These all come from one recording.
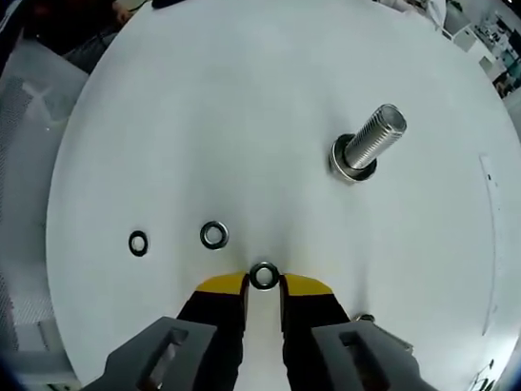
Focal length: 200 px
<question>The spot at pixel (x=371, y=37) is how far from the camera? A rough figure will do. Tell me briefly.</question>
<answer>Roughly 8 inches.</answer>
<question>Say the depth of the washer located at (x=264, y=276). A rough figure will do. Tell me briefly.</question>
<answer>The depth is 5 inches.</answer>
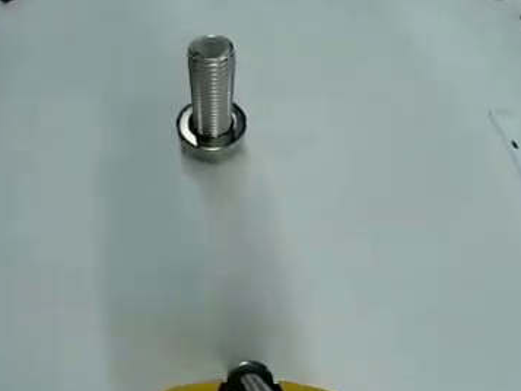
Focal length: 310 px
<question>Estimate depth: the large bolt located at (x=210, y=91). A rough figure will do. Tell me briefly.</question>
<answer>Estimated at 5 inches.</answer>
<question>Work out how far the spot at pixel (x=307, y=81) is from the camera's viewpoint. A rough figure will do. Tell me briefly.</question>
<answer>The camera is 8 inches from the spot at pixel (x=307, y=81).</answer>
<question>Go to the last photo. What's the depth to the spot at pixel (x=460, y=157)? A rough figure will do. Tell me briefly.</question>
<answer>8 inches, roughly.</answer>
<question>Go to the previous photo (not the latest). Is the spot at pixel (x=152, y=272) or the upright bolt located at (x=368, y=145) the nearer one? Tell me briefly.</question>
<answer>The upright bolt located at (x=368, y=145) is nearer the lens.</answer>
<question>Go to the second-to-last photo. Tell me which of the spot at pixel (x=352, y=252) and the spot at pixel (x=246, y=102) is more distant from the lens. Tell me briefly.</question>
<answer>Probably the spot at pixel (x=246, y=102).</answer>
